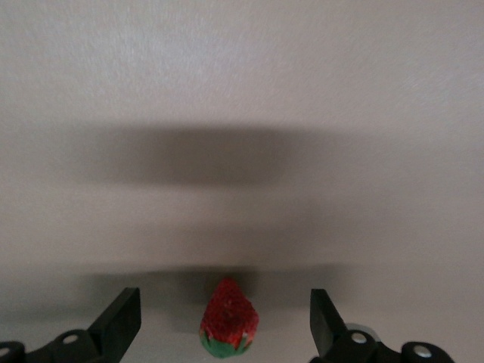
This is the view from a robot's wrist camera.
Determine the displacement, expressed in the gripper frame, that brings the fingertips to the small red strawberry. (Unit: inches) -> Right: 0.1 inches, then down: 0.1 inches, then back: 0.7 inches
